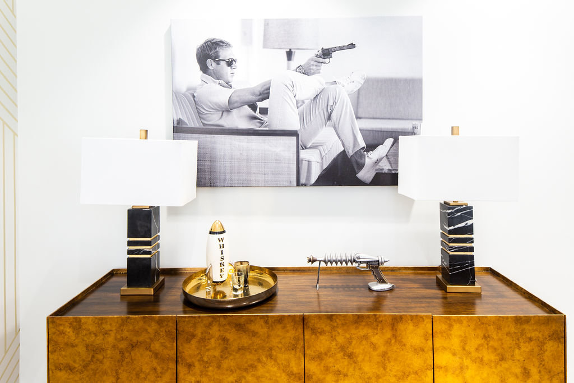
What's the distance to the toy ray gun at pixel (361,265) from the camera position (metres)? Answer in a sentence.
The camera is 1.90 meters from the toy ray gun at pixel (361,265).
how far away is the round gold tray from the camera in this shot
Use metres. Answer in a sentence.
It's roughly 1.82 meters from the lens.
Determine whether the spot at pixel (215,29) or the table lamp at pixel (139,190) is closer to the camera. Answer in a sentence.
That would be the table lamp at pixel (139,190).
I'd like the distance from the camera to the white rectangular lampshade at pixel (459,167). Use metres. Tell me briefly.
Roughly 1.72 meters from the viewpoint.
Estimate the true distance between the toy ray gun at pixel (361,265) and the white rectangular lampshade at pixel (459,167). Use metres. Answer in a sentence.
They're about 0.57 meters apart.
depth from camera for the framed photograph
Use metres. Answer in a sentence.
It's about 2.09 meters away.
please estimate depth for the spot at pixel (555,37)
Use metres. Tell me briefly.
2.09 meters, roughly.
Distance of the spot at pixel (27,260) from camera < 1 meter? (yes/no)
No.
